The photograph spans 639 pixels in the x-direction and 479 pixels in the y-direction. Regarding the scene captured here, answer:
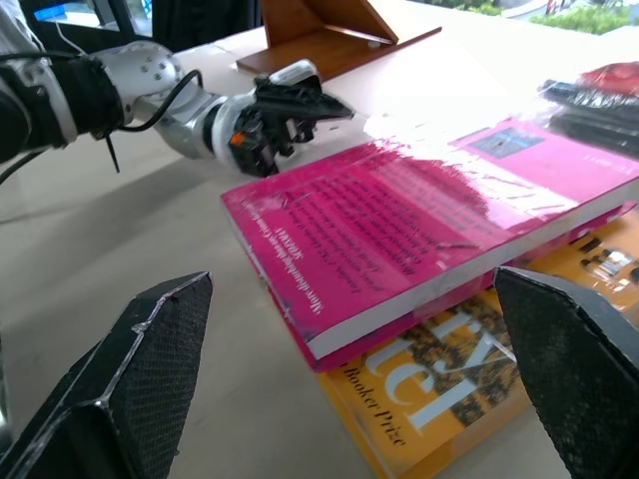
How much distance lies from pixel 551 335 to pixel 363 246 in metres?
0.110

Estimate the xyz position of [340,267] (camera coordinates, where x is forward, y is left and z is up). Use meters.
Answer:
(0.173, -0.012, -0.012)

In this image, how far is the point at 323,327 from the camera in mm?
150

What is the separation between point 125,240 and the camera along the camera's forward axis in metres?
0.299

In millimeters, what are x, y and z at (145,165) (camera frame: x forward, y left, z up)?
(381, 165, 73)

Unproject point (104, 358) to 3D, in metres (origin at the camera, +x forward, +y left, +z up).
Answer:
(0.062, 0.034, -0.019)

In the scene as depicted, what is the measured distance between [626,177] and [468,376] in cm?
13.7

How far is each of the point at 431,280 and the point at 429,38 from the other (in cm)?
51.7

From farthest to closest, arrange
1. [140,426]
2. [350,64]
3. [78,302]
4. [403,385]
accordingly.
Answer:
[350,64]
[78,302]
[403,385]
[140,426]

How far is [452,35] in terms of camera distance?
55.7 cm

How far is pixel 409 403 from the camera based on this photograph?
0.149 metres

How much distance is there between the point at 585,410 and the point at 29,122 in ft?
1.097

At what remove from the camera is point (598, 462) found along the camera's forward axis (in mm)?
63

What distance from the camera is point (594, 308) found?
2.69 inches

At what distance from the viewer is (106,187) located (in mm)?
361

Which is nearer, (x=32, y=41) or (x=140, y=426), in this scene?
(x=140, y=426)

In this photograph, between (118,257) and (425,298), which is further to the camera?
(118,257)

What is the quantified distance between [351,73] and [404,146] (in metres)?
0.297

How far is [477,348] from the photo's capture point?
0.162 m

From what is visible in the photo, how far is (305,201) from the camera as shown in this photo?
22.1 cm

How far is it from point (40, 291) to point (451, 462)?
27.6cm

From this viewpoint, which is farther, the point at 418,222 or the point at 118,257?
the point at 118,257

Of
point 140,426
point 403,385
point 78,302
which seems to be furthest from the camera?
point 78,302
